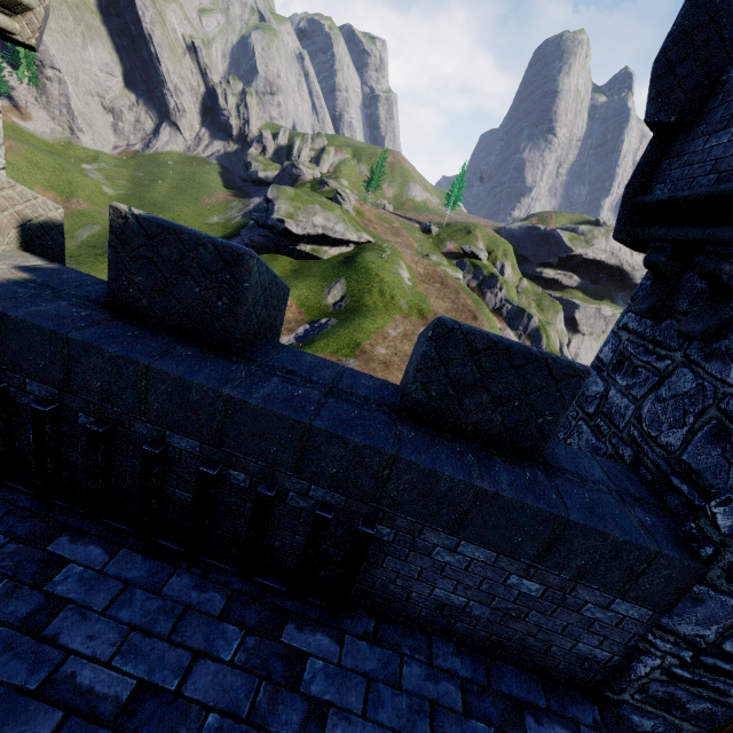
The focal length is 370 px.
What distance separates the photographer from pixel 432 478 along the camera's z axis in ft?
9.35

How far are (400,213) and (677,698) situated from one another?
2874 inches

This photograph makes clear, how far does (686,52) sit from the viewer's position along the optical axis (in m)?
4.28

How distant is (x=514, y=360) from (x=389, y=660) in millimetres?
2740

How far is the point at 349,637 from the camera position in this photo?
316 cm

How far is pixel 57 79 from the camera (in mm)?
63188

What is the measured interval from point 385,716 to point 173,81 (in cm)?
9731

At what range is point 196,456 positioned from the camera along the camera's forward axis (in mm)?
3168

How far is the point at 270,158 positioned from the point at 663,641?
3327 inches

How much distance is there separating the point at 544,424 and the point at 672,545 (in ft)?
4.13

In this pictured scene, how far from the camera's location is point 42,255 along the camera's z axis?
4.47 metres

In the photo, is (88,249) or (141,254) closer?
(141,254)

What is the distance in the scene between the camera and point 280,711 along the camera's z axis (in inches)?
102

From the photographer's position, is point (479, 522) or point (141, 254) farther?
point (141, 254)

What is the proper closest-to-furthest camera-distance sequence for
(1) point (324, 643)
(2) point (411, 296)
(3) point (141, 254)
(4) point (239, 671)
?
(4) point (239, 671), (1) point (324, 643), (3) point (141, 254), (2) point (411, 296)

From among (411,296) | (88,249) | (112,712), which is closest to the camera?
(112,712)

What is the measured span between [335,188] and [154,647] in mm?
64418

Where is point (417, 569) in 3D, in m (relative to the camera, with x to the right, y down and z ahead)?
(0.45, 1.78, 3.21)

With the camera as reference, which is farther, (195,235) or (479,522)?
(195,235)

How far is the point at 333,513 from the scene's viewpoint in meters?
2.95

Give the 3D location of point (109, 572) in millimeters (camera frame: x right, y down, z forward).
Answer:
(-2142, 1712, 3053)

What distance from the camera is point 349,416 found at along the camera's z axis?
3.11m

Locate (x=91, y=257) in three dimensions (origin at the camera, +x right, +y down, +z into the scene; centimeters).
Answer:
(-3450, -1370, 4591)
